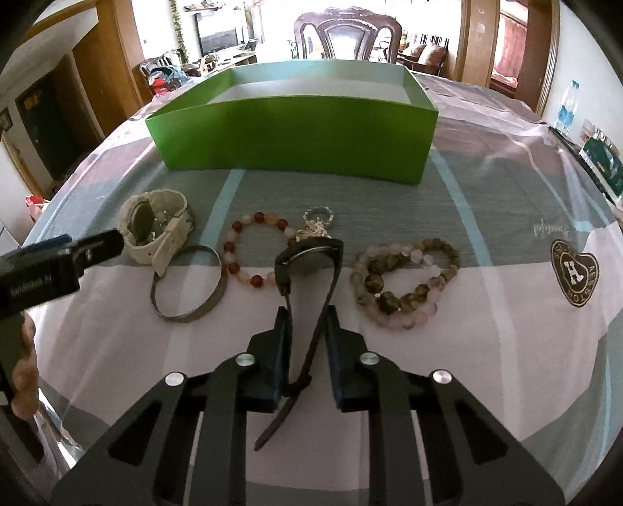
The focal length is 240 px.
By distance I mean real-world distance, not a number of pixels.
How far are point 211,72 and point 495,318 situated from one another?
400.9 centimetres

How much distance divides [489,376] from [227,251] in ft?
0.632

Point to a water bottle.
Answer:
[566,106]

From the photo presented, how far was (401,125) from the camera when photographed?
0.149 metres

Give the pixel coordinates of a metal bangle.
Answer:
(191, 288)

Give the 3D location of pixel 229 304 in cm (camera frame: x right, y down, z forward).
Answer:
(-4.8, 3.2, 14.0)

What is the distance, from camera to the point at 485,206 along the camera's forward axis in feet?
0.580

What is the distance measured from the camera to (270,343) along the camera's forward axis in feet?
0.292

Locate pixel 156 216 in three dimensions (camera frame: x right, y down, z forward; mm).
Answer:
(-123, -30, 166)

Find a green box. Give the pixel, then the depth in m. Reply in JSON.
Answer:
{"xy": [295, 129], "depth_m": 0.173}

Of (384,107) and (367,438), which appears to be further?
(384,107)

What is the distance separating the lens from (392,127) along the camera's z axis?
0.499 ft

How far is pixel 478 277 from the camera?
0.138m

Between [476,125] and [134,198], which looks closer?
[134,198]

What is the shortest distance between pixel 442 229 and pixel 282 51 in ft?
16.559

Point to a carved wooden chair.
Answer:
[348, 35]

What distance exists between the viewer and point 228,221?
7.16 inches

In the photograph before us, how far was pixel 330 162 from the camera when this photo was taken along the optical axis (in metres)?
0.194

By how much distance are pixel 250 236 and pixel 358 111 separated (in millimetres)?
121

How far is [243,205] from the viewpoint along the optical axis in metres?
0.191

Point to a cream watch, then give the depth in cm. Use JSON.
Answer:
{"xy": [155, 225], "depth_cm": 16.3}

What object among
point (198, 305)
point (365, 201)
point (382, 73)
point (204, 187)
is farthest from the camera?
point (382, 73)

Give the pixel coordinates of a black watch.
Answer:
(309, 255)
